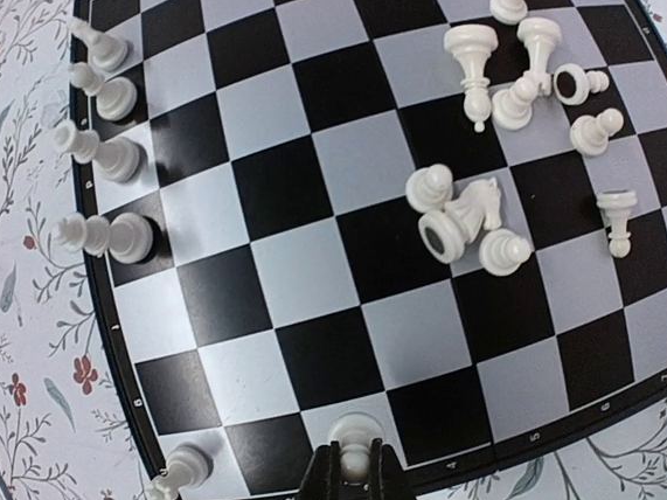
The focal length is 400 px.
Prompt: How far back from the lens is the surface at column 193, row 171?
1: 8.0 inches
2: 4.0 inches
3: 2.8 inches
4: 5.7 inches
Response: 4

Prompt: Pick the farther one: the surface at column 47, row 50 or the surface at column 130, row 404.
1: the surface at column 130, row 404
2: the surface at column 47, row 50
Response: 2

Prompt: Does the gap between the lens and the surface at column 542, row 341 exceed 2 inches?
1: No
2: Yes
Response: 2

Prompt: checking depth order, the surface at column 318, row 90 or the surface at column 342, row 431 nearer the camera?
1: the surface at column 318, row 90
2: the surface at column 342, row 431
Response: 2

Prompt: Not the pixel distance, the real one: how far is the surface at column 130, row 404 from the surface at column 342, row 431?
1: 3.9 inches
2: 7.0 inches
Response: 1

